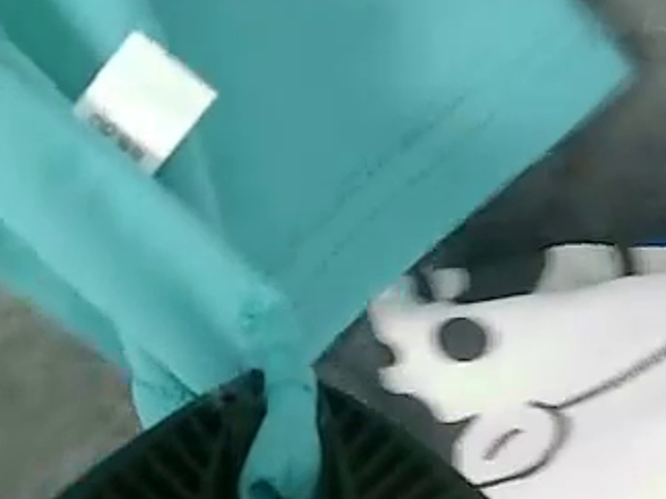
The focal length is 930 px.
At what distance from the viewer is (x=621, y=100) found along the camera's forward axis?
20.6cm

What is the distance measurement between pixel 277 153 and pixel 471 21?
4.7cm

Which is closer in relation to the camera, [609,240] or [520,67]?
[520,67]

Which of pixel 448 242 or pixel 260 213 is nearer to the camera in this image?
pixel 260 213

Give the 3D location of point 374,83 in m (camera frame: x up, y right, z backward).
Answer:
(0.033, 0.008, -0.183)

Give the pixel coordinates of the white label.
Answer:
[145,97]

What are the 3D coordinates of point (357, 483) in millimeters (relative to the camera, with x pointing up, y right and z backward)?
(-28, 3, -111)

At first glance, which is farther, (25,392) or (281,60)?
(25,392)

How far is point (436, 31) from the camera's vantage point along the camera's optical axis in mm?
183

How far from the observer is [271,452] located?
11.9cm

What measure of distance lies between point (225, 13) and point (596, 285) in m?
0.091

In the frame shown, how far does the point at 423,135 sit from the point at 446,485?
92 mm

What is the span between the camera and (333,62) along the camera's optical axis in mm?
182

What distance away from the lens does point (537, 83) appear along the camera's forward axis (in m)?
0.185

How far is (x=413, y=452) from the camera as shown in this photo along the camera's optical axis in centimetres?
11.5

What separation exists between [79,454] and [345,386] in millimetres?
70

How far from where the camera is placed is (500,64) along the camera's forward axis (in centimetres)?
18.5

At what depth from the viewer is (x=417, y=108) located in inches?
7.27
